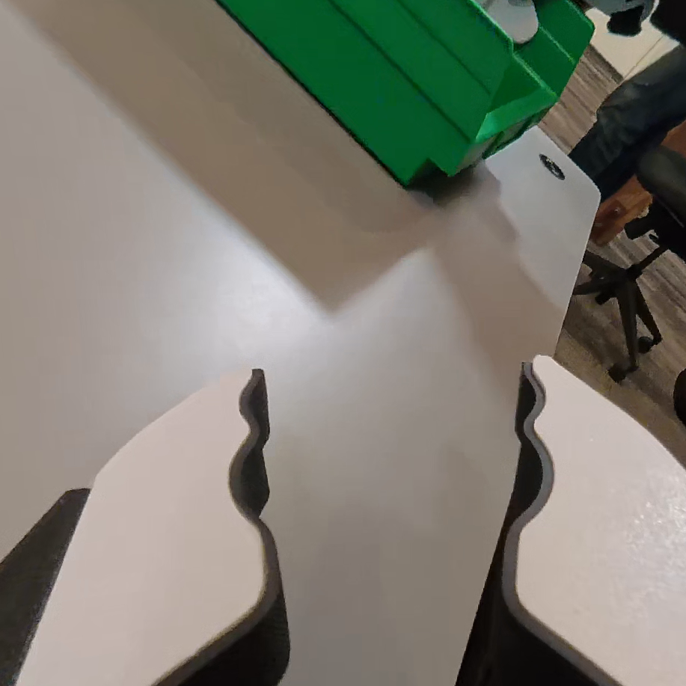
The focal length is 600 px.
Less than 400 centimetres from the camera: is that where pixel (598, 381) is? Yes
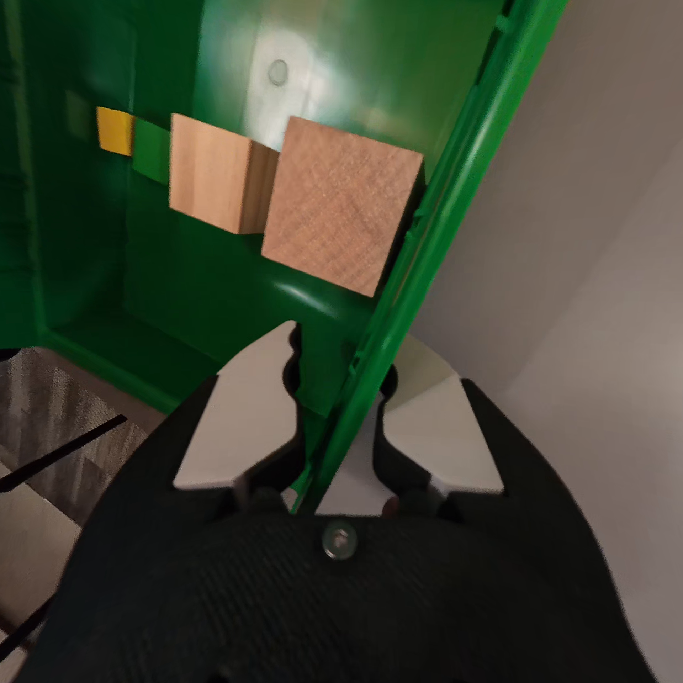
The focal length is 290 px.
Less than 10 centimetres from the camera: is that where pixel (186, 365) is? No
